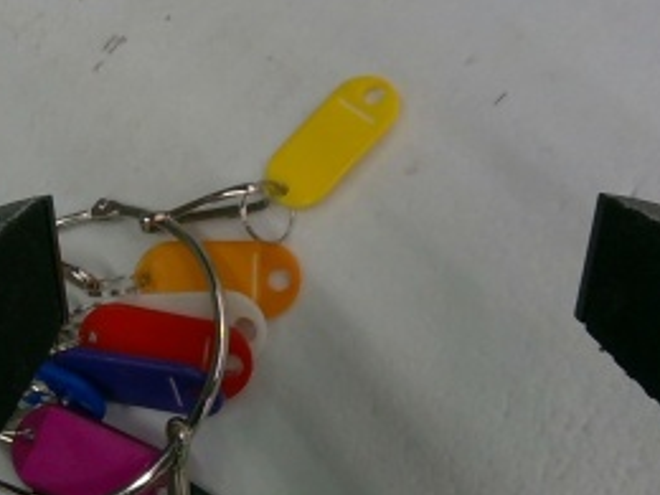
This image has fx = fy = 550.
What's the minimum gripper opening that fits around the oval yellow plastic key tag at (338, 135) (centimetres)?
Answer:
Roughly 1.9 centimetres.
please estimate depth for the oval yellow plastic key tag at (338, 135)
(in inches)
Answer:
6.4 inches.
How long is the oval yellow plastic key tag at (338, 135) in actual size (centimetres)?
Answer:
Somewhere around 4.8 centimetres.
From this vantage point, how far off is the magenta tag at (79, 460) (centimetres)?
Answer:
The camera is 14.4 centimetres from the magenta tag at (79, 460).
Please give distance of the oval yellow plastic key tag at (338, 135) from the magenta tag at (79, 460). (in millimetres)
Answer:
It's about 114 millimetres.
